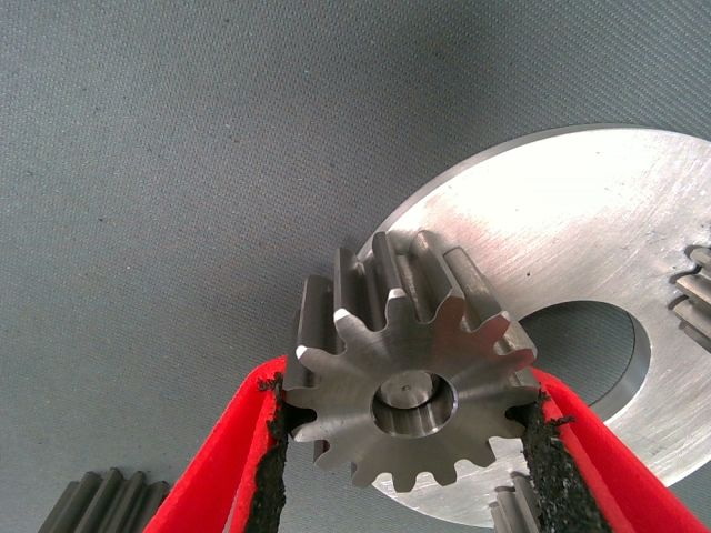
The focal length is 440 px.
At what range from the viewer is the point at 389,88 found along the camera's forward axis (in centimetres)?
9.5

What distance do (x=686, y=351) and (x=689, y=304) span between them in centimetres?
2.1

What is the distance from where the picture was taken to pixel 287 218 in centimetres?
10.7

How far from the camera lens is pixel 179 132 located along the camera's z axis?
0.097 metres

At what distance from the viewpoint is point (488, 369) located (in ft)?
0.253

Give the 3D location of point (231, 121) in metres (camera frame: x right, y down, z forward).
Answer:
(-0.029, -0.034, 0.096)

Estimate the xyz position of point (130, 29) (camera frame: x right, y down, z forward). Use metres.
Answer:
(-0.047, -0.050, 0.088)

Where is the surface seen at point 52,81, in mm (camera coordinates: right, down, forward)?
(-66, -40, 91)

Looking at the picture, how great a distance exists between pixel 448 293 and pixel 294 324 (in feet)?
0.110

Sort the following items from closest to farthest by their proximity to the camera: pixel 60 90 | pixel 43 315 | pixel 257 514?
pixel 257 514, pixel 60 90, pixel 43 315

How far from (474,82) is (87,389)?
0.134 meters

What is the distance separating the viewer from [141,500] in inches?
5.51

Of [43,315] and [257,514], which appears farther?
[43,315]

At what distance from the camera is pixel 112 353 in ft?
0.396

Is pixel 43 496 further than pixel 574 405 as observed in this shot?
Yes

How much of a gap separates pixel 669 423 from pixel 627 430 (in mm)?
13

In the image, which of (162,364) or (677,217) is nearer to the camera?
(677,217)

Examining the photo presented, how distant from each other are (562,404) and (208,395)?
0.098 m

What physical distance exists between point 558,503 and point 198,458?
60 mm

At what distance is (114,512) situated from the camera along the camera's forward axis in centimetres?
13.3

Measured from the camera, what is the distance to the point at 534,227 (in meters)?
0.102

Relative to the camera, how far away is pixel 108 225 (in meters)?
0.105

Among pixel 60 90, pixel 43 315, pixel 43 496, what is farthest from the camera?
pixel 43 496
